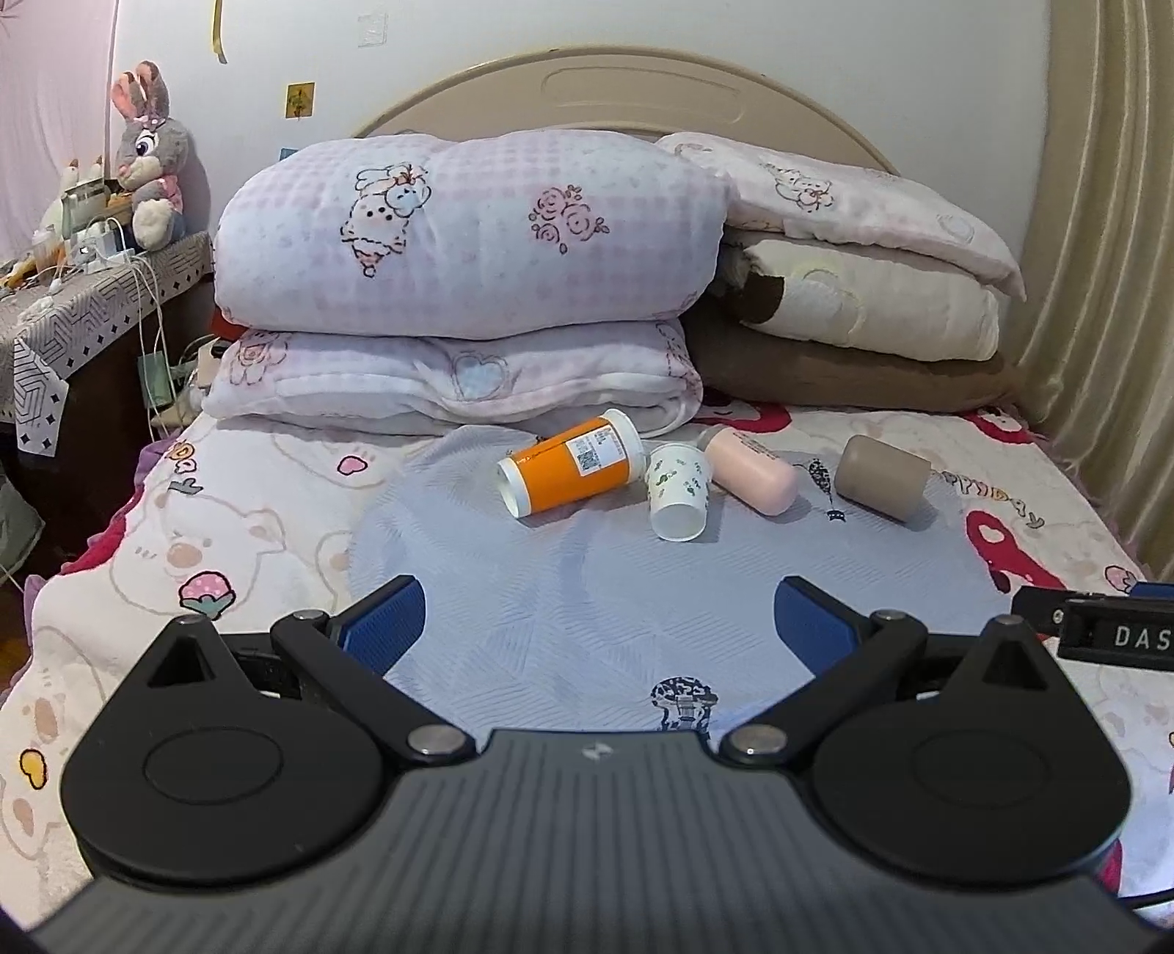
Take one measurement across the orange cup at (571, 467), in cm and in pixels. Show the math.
Actual size: about 6.8 cm
Opposite edges: (556, 435), (585, 498)
Size in pixels = sqrt((585 - 556)^2 + (498 - 435)^2) = 69 px
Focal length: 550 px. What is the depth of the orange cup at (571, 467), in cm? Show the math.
Distance = focal length * actual size / size in pixels = 550 * 6.8 / 69 = 54.2 cm
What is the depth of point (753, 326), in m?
0.762
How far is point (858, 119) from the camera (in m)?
0.942
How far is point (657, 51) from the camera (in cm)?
86.3
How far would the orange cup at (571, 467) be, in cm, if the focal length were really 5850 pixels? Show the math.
Distance = focal length * actual size / size in pixels = 5850 * 6.8 / 69 = 576.5 cm
